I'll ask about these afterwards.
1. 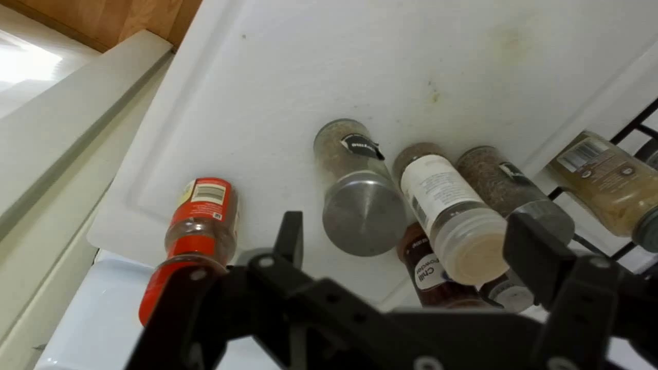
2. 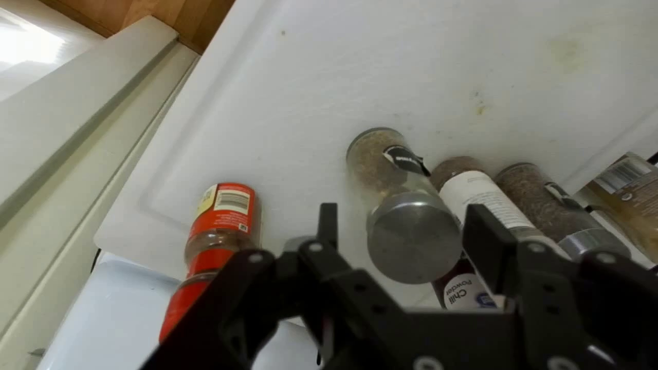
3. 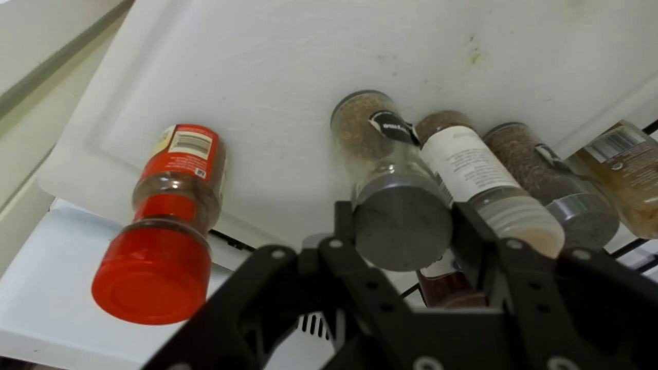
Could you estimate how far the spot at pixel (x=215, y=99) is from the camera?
221 mm.
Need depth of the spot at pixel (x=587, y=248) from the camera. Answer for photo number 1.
Maybe 410 mm.
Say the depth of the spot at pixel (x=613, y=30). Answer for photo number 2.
Around 229 mm.
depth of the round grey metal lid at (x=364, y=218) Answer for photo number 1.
Its depth is about 195 mm.
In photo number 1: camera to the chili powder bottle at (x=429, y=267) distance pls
That's 289 mm.
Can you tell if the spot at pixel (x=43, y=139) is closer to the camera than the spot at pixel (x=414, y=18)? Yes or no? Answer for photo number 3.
no
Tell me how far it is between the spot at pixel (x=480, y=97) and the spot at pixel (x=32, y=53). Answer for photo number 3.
About 542 mm apart.
